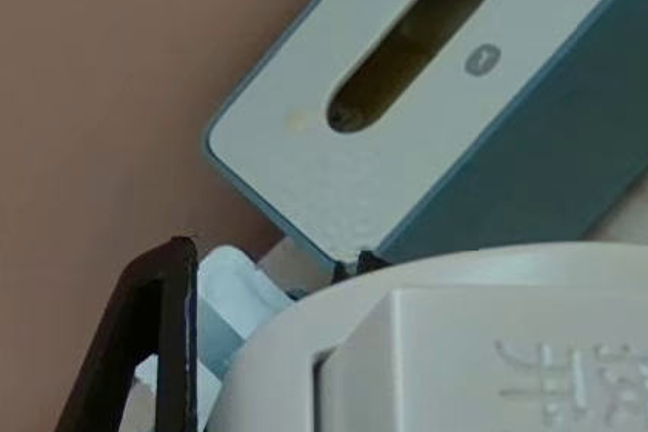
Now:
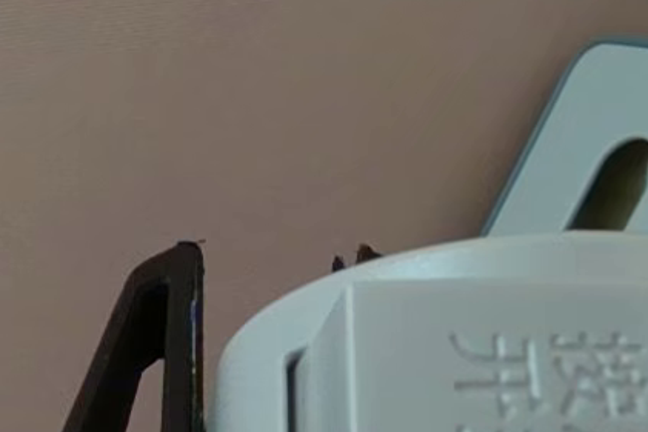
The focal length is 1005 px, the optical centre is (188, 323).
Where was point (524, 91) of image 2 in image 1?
out of view
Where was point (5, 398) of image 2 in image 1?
out of view
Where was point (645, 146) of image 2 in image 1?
out of view
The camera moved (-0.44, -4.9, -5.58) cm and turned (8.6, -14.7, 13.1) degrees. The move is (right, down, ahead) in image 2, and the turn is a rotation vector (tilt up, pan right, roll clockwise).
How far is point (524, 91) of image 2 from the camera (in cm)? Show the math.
Match in image 1: out of view, so can't triangulate
Estimated depth ≈ 44.7 cm
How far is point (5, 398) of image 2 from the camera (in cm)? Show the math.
Match in image 1: out of view, so can't triangulate
Estimated depth ≈ 42.6 cm
